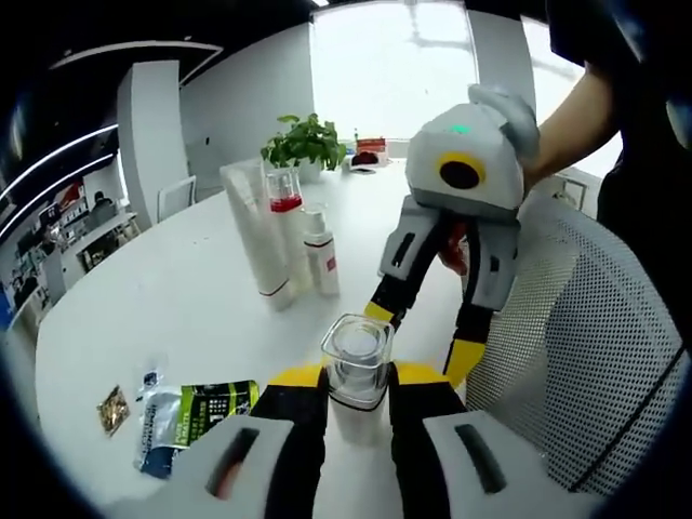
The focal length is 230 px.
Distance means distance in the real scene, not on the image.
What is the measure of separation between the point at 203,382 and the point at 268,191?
232 mm

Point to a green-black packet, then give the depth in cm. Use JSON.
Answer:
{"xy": [211, 409], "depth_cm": 15.6}

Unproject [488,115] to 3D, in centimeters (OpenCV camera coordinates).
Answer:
(7.7, -8.1, 9.3)

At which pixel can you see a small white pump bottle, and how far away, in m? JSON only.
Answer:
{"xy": [321, 254], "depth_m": 0.264}

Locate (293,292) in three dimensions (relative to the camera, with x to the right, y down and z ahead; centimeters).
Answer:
(-7.9, 4.6, 30.5)

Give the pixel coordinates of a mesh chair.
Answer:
(606, 357)

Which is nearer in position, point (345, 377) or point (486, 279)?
point (345, 377)

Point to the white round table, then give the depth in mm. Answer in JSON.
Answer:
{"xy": [162, 314], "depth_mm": 277}

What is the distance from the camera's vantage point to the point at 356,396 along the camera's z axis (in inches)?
3.70

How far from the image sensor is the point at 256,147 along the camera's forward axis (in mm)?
2520

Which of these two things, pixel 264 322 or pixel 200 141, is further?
pixel 200 141

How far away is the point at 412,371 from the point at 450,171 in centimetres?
10.4

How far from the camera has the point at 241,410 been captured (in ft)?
0.529

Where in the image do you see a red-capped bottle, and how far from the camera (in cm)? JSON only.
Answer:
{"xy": [283, 199], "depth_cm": 26.2}

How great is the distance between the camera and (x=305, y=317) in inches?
10.85

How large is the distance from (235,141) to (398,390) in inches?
132.05

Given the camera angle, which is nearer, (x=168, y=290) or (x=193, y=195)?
(x=168, y=290)

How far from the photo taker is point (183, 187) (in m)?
1.018

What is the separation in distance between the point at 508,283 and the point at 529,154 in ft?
0.273

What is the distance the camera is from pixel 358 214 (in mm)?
579

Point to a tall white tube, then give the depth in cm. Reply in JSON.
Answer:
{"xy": [254, 233], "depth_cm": 22.7}

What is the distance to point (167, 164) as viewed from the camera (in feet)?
6.282

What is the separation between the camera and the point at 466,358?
0.119 metres
